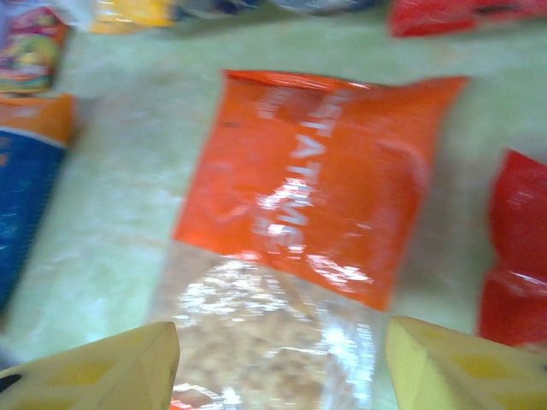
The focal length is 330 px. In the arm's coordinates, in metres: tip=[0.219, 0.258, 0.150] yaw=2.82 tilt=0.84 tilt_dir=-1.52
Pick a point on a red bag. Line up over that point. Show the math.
Red bag: at (514, 309)
Going straight down, the gripper lands at: (356, 327)
Gap right in the picture ≈ 0.077 m
Gap up in the picture ≈ 0.007 m
Picture right, in the arm's axes = (cos(yaw), sin(yaw)) = (cos(2.82), sin(2.82)) = (-0.949, 0.316)
Picture up, in the arm's axes = (-sin(yaw), cos(yaw)) = (-0.316, -0.949)
Move = gap right × picture right + gap up × picture up = 0.077 × (-0.949, 0.316) + 0.007 × (-0.316, -0.949) = (-0.075, 0.018) m
Goal = tip + move = (0.219, 0.258) + (-0.075, 0.018) = (0.144, 0.276) m
Length of the move = √((-0.075)² + 0.018²) = 0.077 m
Lined up before moving (within 0.02 m)? 0.077 ≥ 0.02, so no
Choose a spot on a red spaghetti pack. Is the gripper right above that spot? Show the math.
Red spaghetti pack: at (414, 17)
Going straight down, the gripper lands at: (356, 327)
Gap right in the picture ≈ 0.056 m
Gap up in the picture ≈ 0.149 m
Picture right, in the arm's axes = (cos(yaw), sin(yaw)) = (cos(2.82), sin(2.82)) = (-0.949, 0.316)
Picture up, in the arm's axes = (-sin(yaw), cos(yaw)) = (-0.316, -0.949)
Move = gap right × picture right + gap up × picture up = 0.056 × (-0.949, 0.316) + 0.149 × (-0.316, -0.949) = (-0.100, -0.124) m
Goal = tip + move = (0.219, 0.258) + (-0.100, -0.124) = (0.119, 0.134) m
Length of the move = √((-0.100)² + (-0.124)²) = 0.159 m
Lined up (within 0.02 m)? 0.159 ≥ 0.02, so no
